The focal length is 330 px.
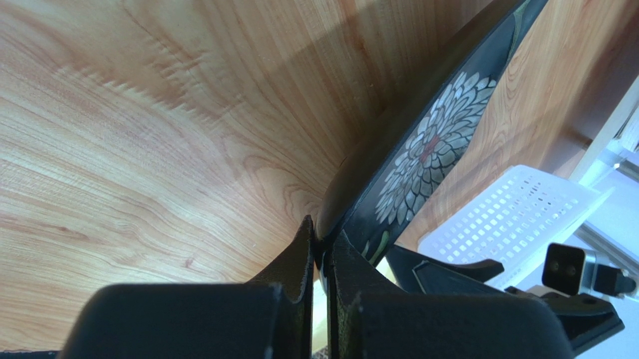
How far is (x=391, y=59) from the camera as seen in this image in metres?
0.188

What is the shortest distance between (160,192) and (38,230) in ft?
0.163

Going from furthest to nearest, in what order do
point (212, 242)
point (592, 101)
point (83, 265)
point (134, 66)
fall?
point (592, 101) → point (212, 242) → point (83, 265) → point (134, 66)

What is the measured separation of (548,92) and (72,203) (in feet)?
1.423

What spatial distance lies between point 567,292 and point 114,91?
340 mm

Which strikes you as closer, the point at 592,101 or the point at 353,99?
the point at 353,99

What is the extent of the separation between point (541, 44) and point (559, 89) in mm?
124

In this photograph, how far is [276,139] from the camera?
0.179 m

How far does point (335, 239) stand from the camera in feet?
0.375

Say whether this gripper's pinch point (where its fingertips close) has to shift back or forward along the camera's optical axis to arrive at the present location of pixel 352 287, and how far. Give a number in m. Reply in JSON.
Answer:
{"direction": "back", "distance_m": 0.075}

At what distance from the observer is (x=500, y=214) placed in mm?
410

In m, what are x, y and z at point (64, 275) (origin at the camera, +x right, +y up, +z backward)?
(-0.129, -0.046, -0.160)

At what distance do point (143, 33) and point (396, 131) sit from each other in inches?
3.78

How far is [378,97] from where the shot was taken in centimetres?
20.4

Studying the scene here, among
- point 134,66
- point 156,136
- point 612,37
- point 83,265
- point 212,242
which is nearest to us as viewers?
point 134,66

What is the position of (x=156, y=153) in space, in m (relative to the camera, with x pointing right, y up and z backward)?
(-0.075, 0.013, -0.144)

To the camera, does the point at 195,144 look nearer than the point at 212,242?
Yes

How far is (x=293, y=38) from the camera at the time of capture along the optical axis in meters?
0.144

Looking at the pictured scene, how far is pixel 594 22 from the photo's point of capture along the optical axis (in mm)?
303

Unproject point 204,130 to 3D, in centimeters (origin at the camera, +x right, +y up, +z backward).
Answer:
(-5.5, 2.4, -15.0)

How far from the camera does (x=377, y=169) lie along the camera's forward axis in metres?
0.118

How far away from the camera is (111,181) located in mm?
141

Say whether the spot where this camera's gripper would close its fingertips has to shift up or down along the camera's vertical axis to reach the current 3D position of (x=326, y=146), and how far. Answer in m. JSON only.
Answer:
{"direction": "up", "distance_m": 0.042}

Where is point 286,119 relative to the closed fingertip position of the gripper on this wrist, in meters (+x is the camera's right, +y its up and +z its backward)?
(-0.019, 0.053, -0.024)

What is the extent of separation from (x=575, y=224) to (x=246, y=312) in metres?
0.468

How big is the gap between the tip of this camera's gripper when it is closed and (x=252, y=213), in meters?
0.076

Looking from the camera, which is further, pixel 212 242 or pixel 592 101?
pixel 592 101
